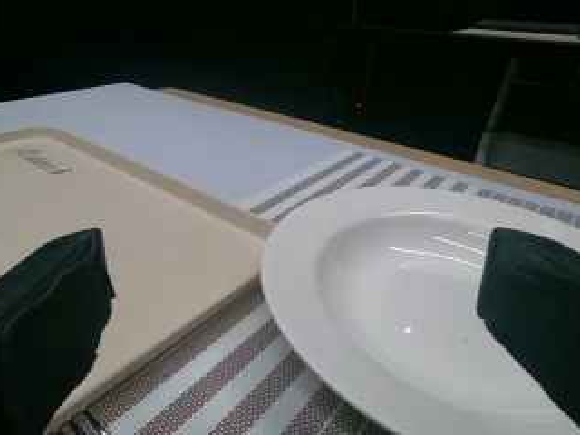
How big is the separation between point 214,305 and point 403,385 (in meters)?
0.100

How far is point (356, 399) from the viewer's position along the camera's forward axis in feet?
0.463

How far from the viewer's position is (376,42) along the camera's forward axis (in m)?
1.261

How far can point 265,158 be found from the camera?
434 mm

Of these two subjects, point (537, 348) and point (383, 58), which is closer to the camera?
point (537, 348)

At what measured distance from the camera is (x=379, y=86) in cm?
194.5

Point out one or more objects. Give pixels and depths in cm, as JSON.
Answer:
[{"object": "plate", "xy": [417, 299], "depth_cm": 23.1}, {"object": "tray", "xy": [9, 209], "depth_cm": 29.6}]

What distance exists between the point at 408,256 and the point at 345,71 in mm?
1818

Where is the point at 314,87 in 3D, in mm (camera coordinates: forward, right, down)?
(1748, 105, -571)

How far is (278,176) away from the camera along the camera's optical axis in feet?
1.293

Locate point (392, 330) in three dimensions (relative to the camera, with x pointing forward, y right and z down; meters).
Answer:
(0.209, 0.052, 0.059)

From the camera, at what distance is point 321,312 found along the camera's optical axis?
18.7 centimetres

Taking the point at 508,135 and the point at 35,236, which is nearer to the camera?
the point at 35,236

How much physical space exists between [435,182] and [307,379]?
11.09 inches

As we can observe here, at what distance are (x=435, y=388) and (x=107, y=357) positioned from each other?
15.2 centimetres

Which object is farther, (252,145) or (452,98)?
(452,98)

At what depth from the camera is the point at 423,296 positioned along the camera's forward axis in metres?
0.234

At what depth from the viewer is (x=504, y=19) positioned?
56.59 inches
